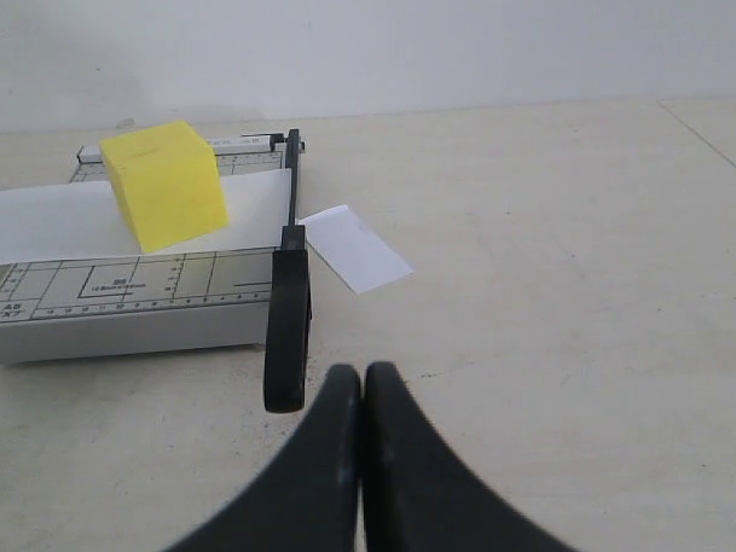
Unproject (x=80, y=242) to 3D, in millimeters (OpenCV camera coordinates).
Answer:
(-199, -24, 415)

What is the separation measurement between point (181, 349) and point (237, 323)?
0.153 ft

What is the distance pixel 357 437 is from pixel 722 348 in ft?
1.142

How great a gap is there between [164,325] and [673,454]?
11.36 inches

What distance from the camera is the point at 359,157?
0.581 metres

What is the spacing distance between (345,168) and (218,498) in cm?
34.4

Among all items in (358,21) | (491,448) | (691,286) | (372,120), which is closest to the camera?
(491,448)

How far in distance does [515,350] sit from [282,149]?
0.270 meters

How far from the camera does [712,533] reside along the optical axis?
11.02 inches

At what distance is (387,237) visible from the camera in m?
0.472

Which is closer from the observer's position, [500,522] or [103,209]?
[500,522]

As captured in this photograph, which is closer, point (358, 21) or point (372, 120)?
point (358, 21)

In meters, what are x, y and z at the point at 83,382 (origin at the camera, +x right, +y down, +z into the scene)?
(-0.171, 0.064, 0.364)

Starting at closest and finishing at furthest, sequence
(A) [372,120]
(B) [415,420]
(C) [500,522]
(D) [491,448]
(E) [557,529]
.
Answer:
1. (C) [500,522]
2. (B) [415,420]
3. (E) [557,529]
4. (D) [491,448]
5. (A) [372,120]

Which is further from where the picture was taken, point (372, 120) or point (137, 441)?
point (372, 120)

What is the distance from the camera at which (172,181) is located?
0.384 metres

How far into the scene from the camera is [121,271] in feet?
1.270

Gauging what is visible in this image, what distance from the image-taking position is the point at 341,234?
0.478m

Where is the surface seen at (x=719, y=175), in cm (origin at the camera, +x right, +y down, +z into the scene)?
(31.0, -8.9, 52.8)

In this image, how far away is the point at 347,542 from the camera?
6.5 cm

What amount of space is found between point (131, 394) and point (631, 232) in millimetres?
376

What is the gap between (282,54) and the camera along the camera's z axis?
2.007 feet

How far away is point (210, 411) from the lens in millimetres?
344
